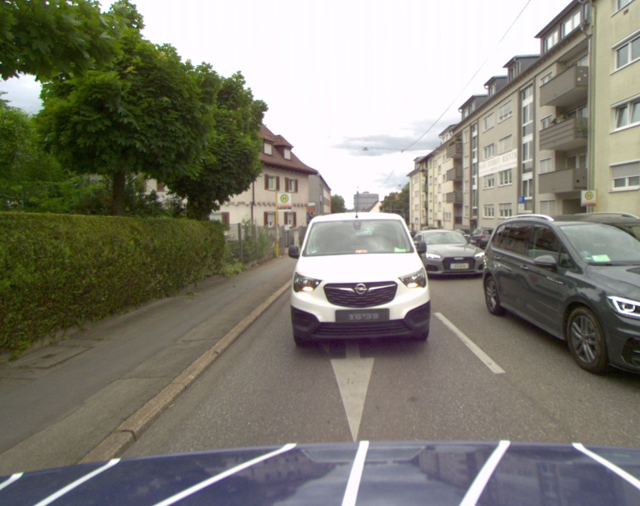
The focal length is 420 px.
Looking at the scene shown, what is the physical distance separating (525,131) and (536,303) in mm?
29569

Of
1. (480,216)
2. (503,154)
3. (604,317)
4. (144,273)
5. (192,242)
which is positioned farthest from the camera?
(480,216)

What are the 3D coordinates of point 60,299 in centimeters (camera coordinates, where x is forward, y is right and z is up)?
(563, -317, -57)

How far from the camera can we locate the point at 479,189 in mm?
39865

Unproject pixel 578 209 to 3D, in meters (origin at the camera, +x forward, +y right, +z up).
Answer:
(23.64, 15.96, 2.63)

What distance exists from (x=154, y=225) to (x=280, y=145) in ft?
88.2

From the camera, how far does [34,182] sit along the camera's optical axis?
1204 cm

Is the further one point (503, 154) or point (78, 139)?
point (503, 154)

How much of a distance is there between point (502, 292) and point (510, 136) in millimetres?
30674

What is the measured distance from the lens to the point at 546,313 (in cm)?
471

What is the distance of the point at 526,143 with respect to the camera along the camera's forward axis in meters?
29.2

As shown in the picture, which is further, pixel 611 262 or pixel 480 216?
pixel 480 216

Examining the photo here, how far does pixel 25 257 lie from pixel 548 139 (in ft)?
86.0

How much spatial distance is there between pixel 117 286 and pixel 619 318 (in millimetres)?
6642

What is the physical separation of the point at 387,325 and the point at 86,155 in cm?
520

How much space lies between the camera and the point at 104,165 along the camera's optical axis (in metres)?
7.11

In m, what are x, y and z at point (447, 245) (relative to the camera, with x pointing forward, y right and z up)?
(13.27, 4.28, 0.24)

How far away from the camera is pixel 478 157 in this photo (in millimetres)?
41217

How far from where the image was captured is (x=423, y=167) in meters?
71.5

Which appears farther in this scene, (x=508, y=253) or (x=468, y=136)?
(x=468, y=136)

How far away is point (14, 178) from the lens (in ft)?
35.9

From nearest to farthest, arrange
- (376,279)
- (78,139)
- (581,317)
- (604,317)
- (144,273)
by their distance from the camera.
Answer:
(604,317), (581,317), (376,279), (78,139), (144,273)

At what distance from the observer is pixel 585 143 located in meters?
21.1
